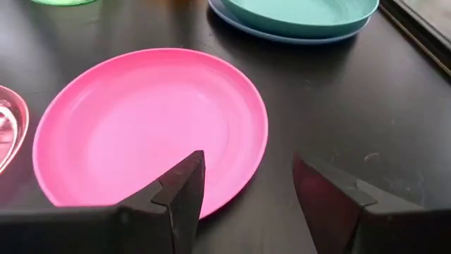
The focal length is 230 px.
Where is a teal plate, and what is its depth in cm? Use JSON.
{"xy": [313, 16], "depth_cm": 38.5}
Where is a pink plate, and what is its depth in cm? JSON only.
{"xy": [163, 103], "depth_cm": 25.6}
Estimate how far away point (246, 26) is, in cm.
33.8
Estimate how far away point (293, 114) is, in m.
0.257
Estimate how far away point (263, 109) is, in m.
0.223
